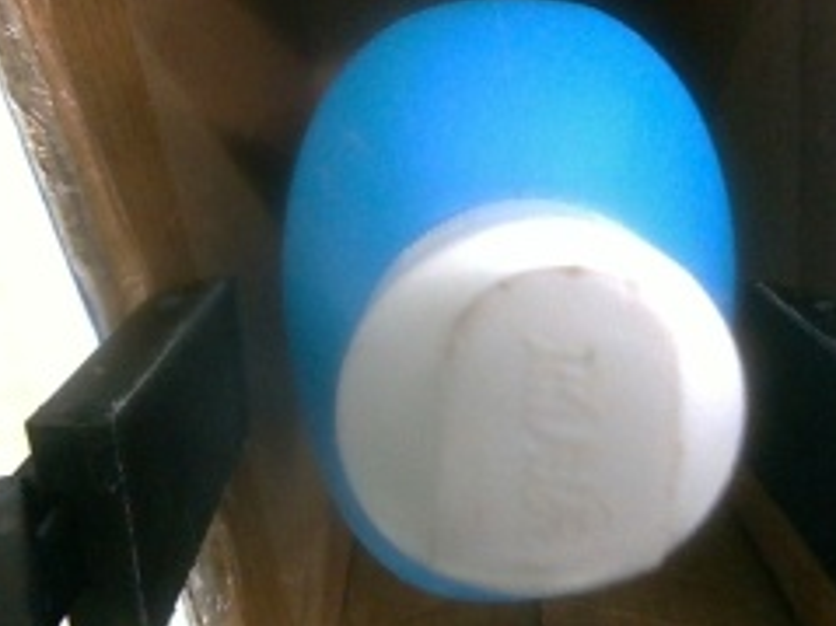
**Question:** Estimate depth: the bottle.
(a) 2.1 inches
(b) 1.4 inches
**Answer:** a

**Question:** Is the white cap more than 0.7 inches in width?
(a) No
(b) Yes
**Answer:** b

